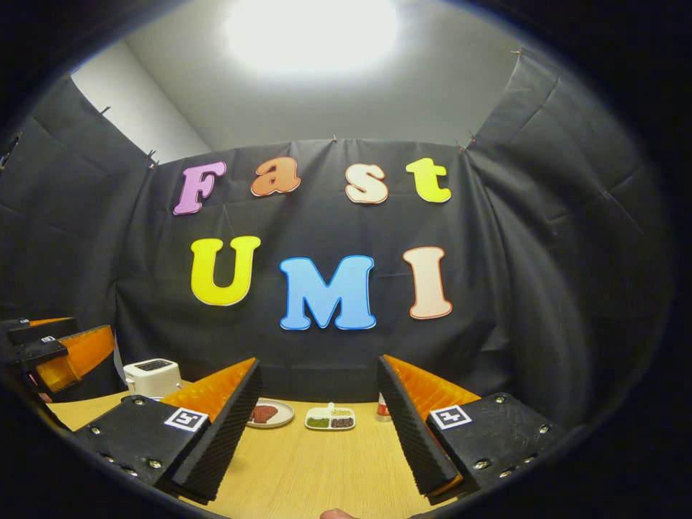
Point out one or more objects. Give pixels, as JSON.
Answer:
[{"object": "table", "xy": [315, 468]}]

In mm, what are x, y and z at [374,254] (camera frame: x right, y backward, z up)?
(107, -859, 20)

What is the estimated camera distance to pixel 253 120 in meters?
1.974

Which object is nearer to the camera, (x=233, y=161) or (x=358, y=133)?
(x=233, y=161)

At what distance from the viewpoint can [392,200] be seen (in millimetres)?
917

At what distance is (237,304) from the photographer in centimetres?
81.0

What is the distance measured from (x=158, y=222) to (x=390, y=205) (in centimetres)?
113.1

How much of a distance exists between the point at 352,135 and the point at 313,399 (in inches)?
104.81

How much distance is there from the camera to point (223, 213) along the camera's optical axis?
904mm

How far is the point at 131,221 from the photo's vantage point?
0.840 meters

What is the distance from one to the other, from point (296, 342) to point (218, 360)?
1.159ft

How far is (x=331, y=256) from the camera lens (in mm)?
857

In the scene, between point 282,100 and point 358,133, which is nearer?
point 282,100

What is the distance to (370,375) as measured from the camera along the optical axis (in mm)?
750

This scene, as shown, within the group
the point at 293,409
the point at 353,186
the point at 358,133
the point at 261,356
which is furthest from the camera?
the point at 358,133

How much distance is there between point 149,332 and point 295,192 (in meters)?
1.003

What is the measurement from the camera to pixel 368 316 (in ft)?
2.639

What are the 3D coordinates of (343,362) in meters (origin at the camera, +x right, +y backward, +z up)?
(0.000, -0.764, -0.423)
